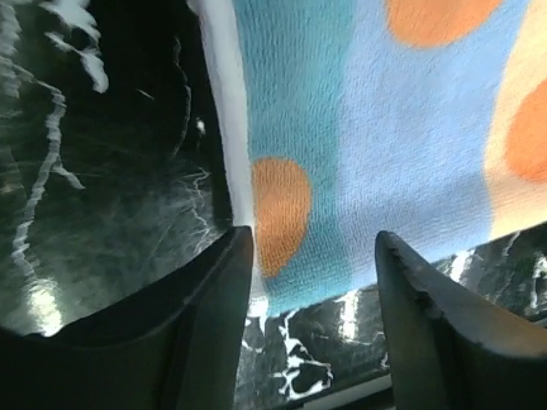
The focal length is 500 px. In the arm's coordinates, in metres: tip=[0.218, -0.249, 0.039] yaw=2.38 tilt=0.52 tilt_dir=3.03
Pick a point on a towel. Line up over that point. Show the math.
Towel: pixel (451, 63)
Going straight down, the gripper lands at: (295, 217)
Offset right in the picture ≈ 0.052 m
Offset up in the picture ≈ 0.045 m
Picture right, in the arm's axes = (cos(yaw), sin(yaw)) = (cos(2.38), sin(2.38)) = (-0.724, 0.690)
Picture up, in the arm's axes = (-sin(yaw), cos(yaw)) = (-0.690, -0.724)
Move = offset right × picture right + offset up × picture up = 0.052 × (-0.724, 0.690) + 0.045 × (-0.690, -0.724) = (-0.069, 0.003) m
Goal = tip + move = (0.218, -0.249) + (-0.069, 0.003) = (0.149, -0.246) m
Length of the move = √((-0.069)² + 0.003²) = 0.069 m
Already lined up (within 0.02 m)? 0.069 ≥ 0.02, so no
